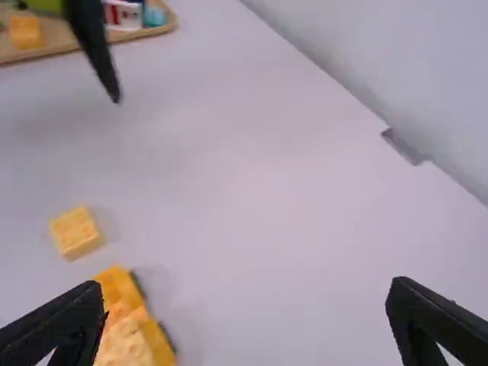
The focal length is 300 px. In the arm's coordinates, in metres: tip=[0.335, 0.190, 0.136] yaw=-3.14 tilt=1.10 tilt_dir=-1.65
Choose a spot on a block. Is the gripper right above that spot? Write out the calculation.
Block: pixel (77, 236)
Spot straight below the gripper: (213, 361)
Gap right in the picture ≈ -0.122 m
Gap up in the picture ≈ 0.088 m
Picture right, in the arm's axes = (cos(yaw), sin(yaw)) = (cos(-3.14), sin(-3.14)) = (-1.000, -0.002)
Picture up, in the arm's axes = (-sin(yaw), cos(yaw)) = (0.002, -1.000)
Move = gap right × picture right + gap up × picture up = -0.122 × (-1.000, -0.002) + 0.088 × (0.002, -1.000) = (0.122, -0.088) m
New position = tip + move = (0.335, 0.190) + (0.122, -0.088) = (0.457, 0.102) m
Distance to move = √(0.122² + (-0.088)²) = 0.150 m
Lined up (within 0.02 m)? 0.150 ≥ 0.02, so no
